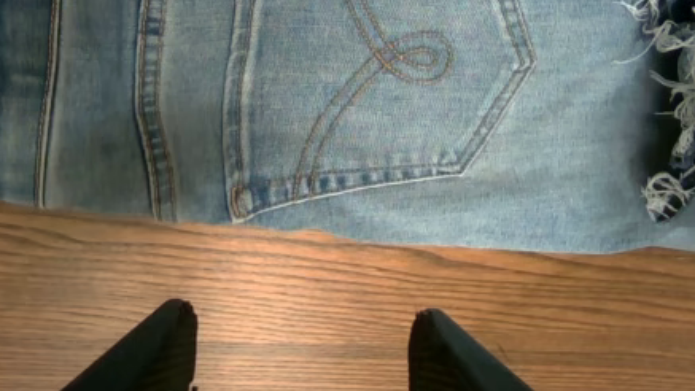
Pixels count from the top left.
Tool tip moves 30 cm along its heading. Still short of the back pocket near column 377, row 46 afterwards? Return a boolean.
False
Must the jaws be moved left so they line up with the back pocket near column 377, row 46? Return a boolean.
False
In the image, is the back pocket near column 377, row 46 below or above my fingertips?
Above
